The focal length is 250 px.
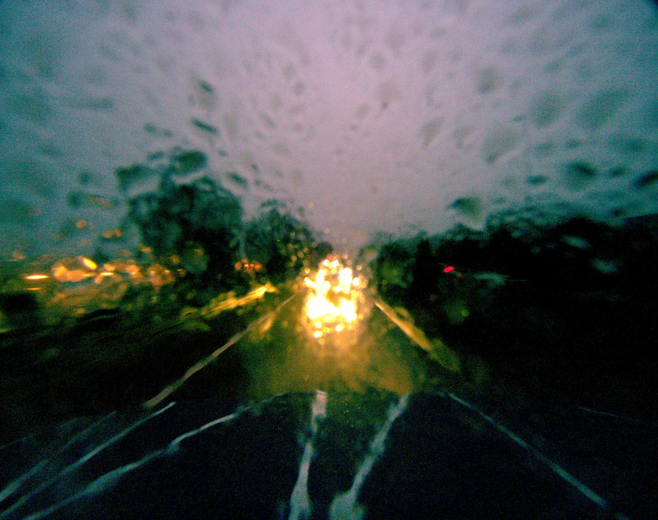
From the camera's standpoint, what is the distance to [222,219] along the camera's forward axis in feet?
33.4

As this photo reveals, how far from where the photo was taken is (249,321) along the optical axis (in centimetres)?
780

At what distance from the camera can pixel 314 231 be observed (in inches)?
1385

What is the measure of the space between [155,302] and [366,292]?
2145cm

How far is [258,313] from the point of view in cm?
898

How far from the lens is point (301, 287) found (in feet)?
59.6

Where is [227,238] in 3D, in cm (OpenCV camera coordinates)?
(-377, -79, 916)

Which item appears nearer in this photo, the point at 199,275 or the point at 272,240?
the point at 199,275

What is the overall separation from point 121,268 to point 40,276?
11868 millimetres

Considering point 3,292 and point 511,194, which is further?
point 3,292

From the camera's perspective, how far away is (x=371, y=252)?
1564 centimetres

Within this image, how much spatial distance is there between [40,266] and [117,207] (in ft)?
119

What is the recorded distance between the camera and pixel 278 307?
10.3m

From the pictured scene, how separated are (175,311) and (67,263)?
30286 mm

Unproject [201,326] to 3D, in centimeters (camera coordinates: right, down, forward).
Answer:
(-266, 138, 507)

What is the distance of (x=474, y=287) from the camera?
15.3 meters

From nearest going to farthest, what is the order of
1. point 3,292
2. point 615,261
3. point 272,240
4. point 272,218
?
point 615,261 < point 272,240 < point 272,218 < point 3,292

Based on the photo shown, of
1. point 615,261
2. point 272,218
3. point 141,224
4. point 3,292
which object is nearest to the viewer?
point 141,224

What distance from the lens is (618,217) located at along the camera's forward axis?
11883 millimetres

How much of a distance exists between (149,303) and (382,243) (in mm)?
22785

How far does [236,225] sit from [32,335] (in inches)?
438

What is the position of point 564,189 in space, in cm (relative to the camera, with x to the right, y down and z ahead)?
(1005, -298, 1113)

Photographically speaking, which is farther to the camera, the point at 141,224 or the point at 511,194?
the point at 511,194
